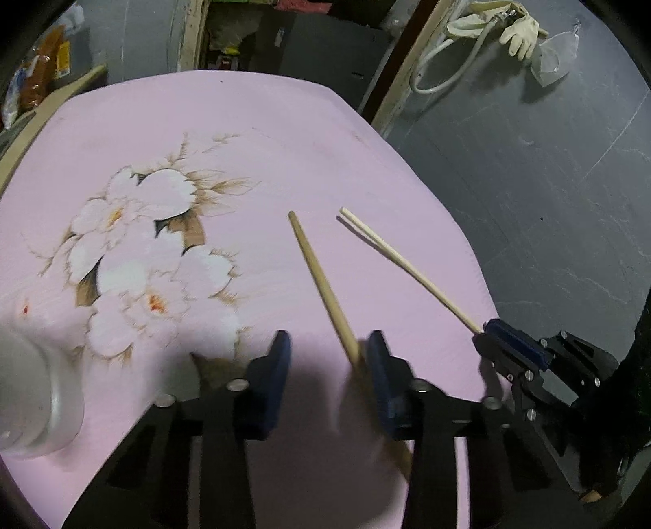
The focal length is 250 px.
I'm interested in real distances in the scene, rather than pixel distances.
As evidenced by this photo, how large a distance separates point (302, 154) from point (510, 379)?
0.24 meters

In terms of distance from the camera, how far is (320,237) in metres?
0.16

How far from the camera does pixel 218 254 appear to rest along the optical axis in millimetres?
132

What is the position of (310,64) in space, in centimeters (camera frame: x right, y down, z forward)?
(-6.9, -88.8, 77.9)

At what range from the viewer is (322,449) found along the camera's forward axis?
9.9 cm

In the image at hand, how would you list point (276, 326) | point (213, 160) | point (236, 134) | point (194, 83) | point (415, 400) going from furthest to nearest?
point (194, 83) > point (236, 134) > point (213, 160) > point (276, 326) > point (415, 400)

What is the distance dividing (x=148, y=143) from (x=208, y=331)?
17.6 cm

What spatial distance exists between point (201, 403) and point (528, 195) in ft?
2.66

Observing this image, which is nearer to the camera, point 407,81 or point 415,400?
point 415,400

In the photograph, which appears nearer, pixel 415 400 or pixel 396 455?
pixel 415 400

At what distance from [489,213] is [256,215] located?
0.77 meters

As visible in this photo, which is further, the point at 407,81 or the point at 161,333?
the point at 407,81

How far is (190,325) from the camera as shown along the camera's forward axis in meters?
0.11

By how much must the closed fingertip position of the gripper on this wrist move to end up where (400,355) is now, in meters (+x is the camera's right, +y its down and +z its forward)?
(0.043, 0.012, 0.006)

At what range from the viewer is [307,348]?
4.87 inches

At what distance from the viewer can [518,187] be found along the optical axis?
0.54m

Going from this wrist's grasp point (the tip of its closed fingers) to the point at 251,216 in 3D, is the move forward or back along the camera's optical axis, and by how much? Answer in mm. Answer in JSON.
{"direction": "forward", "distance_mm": 21}

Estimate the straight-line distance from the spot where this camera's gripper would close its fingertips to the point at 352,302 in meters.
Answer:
0.03

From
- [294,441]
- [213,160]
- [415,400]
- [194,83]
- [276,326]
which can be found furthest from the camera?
[194,83]

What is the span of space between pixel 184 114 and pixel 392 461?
1.066ft

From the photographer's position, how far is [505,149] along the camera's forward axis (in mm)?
536

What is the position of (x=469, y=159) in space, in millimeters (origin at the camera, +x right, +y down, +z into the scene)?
(471, -378, 663)

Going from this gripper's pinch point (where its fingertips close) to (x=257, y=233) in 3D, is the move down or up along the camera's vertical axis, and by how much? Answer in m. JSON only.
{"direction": "up", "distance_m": 0.060}

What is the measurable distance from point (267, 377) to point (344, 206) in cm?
13.6

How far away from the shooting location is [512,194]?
0.56m

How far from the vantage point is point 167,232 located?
0.411ft

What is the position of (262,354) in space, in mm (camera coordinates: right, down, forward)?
(-31, 39, 115)
